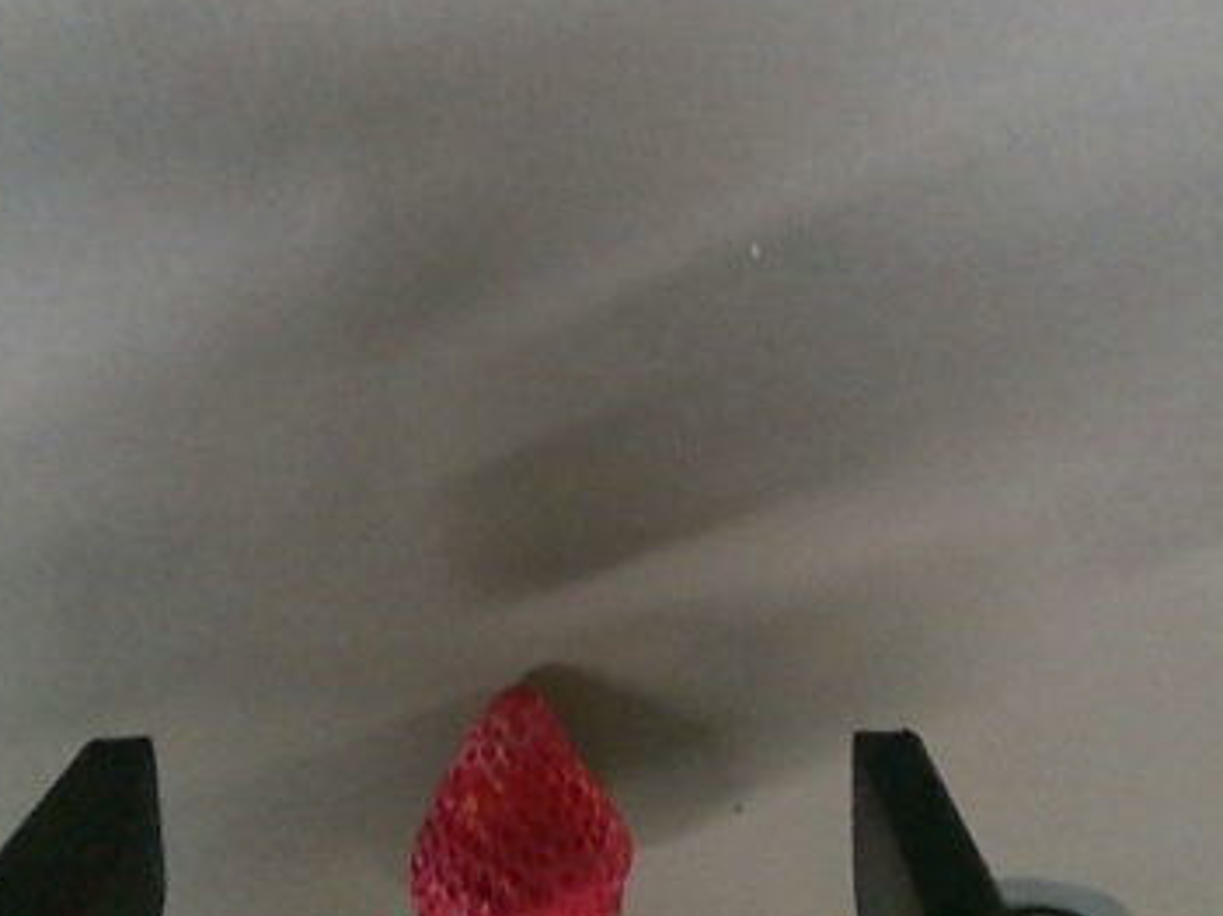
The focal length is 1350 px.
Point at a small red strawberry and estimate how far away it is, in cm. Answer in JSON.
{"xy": [524, 858], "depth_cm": 18.4}
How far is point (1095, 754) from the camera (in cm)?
20.3
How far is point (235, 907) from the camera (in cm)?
20.7
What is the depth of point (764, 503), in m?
0.187
